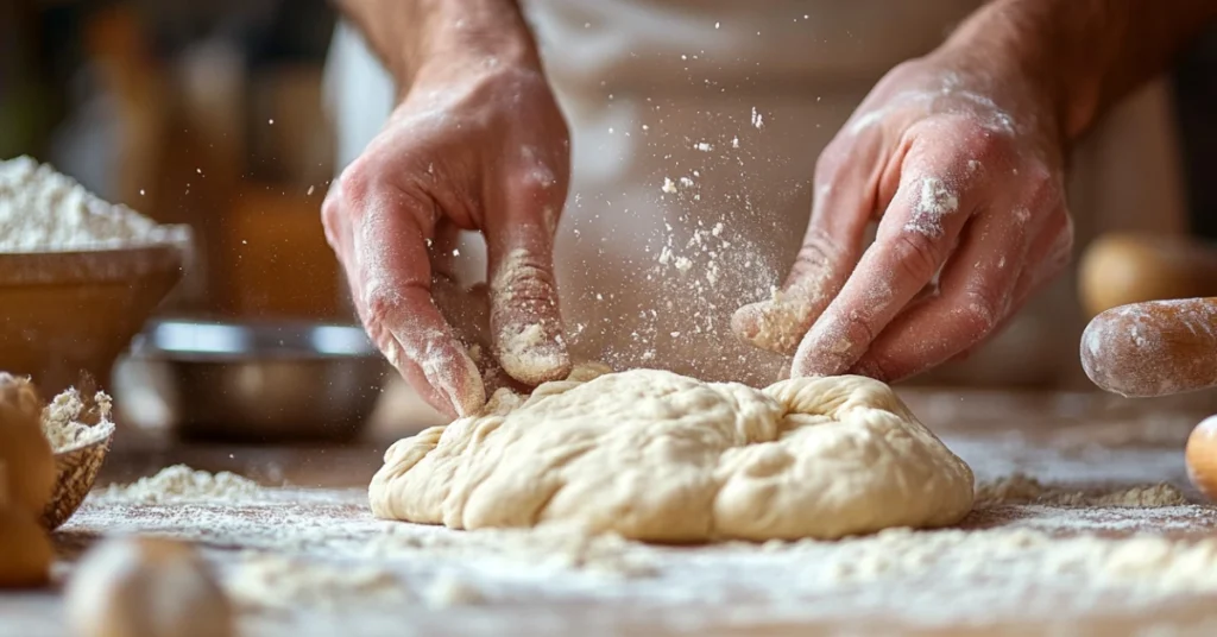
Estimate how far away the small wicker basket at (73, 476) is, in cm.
87.8
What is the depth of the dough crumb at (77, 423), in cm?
91.0
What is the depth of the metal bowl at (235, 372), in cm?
113.6
